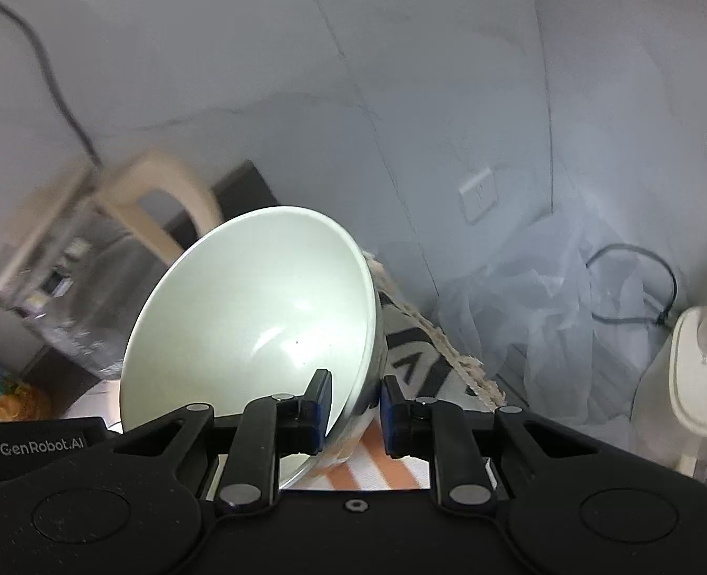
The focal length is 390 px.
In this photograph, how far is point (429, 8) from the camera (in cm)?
43.5

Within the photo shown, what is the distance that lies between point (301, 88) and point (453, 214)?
15.44 inches

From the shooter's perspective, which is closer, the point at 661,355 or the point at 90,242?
the point at 90,242

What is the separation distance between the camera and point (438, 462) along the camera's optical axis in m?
0.067

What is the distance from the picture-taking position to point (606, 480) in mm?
52

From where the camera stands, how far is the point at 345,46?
422 millimetres

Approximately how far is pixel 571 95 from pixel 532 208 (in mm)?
306

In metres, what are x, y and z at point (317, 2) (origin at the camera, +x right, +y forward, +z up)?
(-0.042, 0.370, 0.333)

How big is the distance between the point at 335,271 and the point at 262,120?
328mm

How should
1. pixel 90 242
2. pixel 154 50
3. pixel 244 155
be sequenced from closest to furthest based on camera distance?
pixel 90 242 → pixel 154 50 → pixel 244 155

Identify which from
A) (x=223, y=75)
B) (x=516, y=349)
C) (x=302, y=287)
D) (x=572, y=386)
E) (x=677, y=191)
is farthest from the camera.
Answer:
(x=516, y=349)

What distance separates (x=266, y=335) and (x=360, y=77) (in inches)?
15.49

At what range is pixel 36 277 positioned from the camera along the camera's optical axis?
0.211m

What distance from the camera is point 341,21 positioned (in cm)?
39.9

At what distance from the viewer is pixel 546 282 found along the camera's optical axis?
0.734 meters

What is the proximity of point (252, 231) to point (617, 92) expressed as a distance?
0.663m

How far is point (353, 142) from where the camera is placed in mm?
516

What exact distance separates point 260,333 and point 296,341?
0.072 feet

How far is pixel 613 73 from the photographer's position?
0.477m

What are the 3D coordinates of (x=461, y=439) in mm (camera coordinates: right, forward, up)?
(23, 76, -32)

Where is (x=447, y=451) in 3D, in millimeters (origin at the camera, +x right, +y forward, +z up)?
(18, 71, -32)

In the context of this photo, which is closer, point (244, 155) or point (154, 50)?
point (154, 50)

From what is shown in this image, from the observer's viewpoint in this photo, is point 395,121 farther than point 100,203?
Yes
